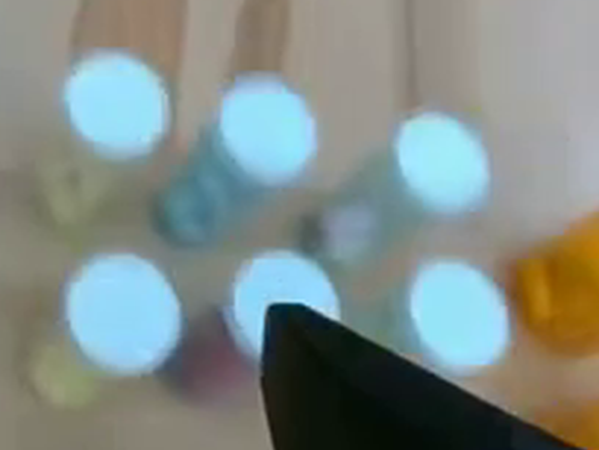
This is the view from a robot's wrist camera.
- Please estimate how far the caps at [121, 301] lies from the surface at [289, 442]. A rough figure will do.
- 11 cm.
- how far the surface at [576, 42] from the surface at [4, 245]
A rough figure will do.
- 29 cm.
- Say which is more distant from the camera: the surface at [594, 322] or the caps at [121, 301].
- The surface at [594, 322].
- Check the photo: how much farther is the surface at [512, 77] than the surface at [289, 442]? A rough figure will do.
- 34 cm.
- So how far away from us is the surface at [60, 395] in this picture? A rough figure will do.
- 25 cm.
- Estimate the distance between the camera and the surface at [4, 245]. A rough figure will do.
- 26 cm.
